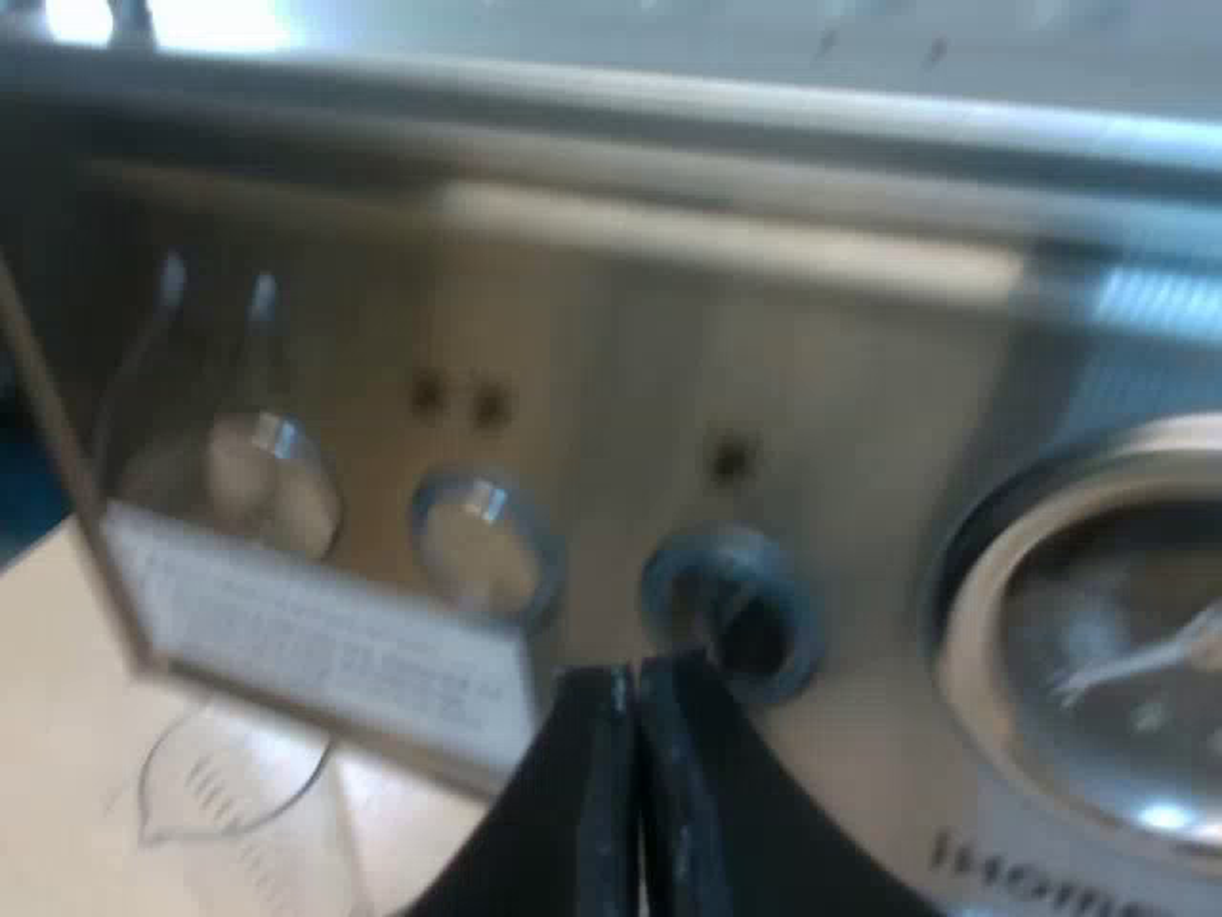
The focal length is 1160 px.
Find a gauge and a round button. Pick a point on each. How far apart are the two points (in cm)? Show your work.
Gauge: pixel (1117, 650), depth ≈ 10.5 cm
Round button: pixel (736, 593), depth ≈ 11.8 cm
Offset across the image ≈ 3.3 cm
Depth offset = 11.8 - 10.5 = 1.3 cm
Total distance = √(offset across the image² + depth offset²) = √(3.3² + 1.3²) = 3.5 cm
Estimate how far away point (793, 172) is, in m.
0.092
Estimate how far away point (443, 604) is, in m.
0.141
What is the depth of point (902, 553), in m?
0.106
